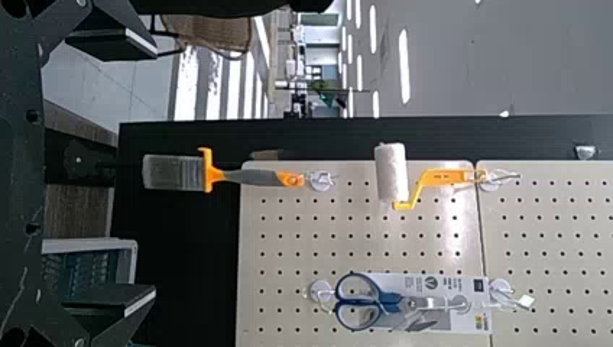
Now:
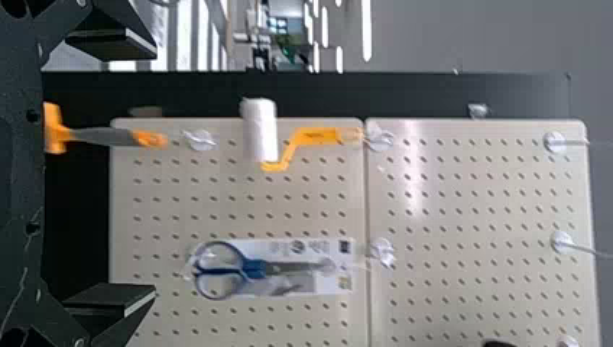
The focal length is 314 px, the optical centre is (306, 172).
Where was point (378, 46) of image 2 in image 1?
[417, 90]
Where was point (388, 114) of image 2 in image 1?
[492, 156]
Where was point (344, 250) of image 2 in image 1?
[478, 289]
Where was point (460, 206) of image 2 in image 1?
[580, 247]
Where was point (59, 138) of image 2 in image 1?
[214, 178]
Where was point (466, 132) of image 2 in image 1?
[579, 173]
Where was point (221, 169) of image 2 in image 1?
[340, 208]
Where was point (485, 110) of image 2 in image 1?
[593, 152]
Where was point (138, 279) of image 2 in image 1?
[260, 312]
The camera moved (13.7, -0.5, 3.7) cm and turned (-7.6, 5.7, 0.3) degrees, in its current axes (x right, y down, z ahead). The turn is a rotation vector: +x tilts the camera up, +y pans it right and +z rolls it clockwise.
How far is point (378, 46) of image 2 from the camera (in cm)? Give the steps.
Same point in image 1: (417, 90)
Lens distortion: small
Without the rotation = (417, 90) rotated by (7.6, -5.7, -0.3) degrees = (386, 46)
Parallax in x = 386 - 378 = 8 px, too small to triangulate
Depth ≈ 297.4 cm
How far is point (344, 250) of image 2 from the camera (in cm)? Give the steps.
Same point in image 1: (478, 289)
Lens distortion: small
Without the rotation = (478, 289) rotated by (7.6, -5.7, -0.3) degrees = (434, 239)
Parallax in x = 434 - 344 = 90 px
Pixels from centre = 434 - 306 = 128 px
Depth = (focal length · move right - pixels from centre · move ahead) / parallax = (314 · 13.7 - 128 · 3.7) / 90 = (4301.8 - 473.6) / 90 = 3828.2 / 90 = 42.5 cm
